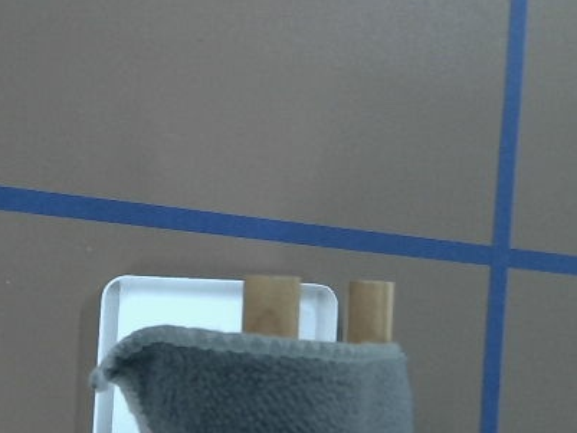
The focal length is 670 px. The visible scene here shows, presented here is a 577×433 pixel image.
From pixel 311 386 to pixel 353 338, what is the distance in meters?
0.079

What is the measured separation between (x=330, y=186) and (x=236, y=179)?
46 mm

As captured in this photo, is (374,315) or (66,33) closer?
(374,315)

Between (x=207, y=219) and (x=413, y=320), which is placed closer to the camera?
(x=207, y=219)

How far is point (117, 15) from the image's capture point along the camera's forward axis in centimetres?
29.5

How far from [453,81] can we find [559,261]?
0.108m

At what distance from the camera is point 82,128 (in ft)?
0.938

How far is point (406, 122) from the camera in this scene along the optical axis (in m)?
0.335

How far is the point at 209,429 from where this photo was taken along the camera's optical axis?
135 millimetres

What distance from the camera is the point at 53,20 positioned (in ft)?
0.940

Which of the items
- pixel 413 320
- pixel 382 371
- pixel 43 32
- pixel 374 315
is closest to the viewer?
pixel 382 371

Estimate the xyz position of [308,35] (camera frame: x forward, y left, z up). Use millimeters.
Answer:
(323, -9, 86)

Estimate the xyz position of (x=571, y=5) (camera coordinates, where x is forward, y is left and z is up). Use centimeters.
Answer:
(37.2, -15.0, 11.2)

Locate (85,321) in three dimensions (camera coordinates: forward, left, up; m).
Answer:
(0.279, 0.087, -0.045)

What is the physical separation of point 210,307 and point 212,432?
0.161 metres

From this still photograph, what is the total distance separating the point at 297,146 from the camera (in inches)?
12.46

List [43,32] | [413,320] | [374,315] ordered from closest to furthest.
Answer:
[374,315], [43,32], [413,320]

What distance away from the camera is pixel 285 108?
31.6cm

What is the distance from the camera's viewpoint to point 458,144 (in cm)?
34.4

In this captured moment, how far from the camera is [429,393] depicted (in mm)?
327

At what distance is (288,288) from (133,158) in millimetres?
143

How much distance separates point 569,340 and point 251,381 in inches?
10.70

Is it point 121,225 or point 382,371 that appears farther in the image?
point 121,225
